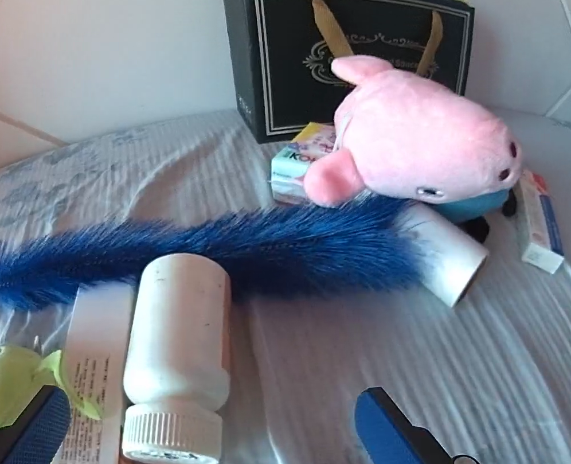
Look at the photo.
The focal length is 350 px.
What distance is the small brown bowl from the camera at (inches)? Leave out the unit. No small brown bowl visible
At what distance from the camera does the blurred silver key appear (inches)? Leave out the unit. Not in the image
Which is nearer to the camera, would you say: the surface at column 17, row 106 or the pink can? No pink can in view
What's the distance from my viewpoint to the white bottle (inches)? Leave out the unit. 5.6
